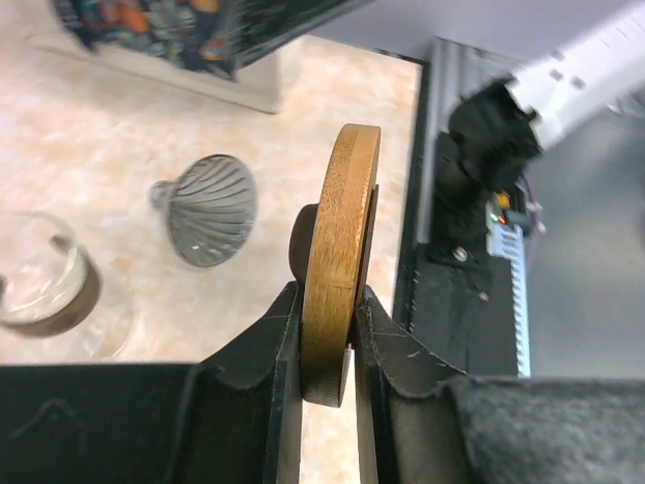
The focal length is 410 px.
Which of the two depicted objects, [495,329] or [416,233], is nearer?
[495,329]

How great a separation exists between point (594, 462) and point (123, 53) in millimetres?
615

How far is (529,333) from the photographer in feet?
1.400

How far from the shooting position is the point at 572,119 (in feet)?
1.148

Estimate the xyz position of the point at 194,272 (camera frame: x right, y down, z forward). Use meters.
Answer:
(-0.129, 0.030, 0.410)

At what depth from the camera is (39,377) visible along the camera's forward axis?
0.113 feet

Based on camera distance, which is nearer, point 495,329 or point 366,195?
point 366,195

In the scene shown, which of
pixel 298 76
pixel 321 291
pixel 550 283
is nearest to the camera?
pixel 321 291

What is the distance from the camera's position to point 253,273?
419 millimetres

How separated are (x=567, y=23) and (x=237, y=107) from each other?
510 mm

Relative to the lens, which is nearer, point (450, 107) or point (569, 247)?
point (569, 247)

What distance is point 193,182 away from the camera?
369 millimetres

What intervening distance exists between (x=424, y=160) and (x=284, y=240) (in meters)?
0.221

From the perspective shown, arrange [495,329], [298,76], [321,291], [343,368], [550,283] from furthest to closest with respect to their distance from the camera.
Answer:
[298,76], [550,283], [495,329], [321,291], [343,368]

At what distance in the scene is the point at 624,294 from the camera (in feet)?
1.542

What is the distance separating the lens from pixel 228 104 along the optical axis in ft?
1.721

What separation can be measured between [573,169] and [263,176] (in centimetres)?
42.9

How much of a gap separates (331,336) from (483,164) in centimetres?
34.3

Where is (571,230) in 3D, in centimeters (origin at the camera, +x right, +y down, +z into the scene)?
(31.5, -1.4, 50.5)

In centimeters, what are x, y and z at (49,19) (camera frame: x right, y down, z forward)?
(-33.6, -27.4, 49.8)

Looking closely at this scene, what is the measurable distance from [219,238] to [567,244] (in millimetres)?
416

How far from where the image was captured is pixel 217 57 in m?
0.472

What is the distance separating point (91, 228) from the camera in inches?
16.35
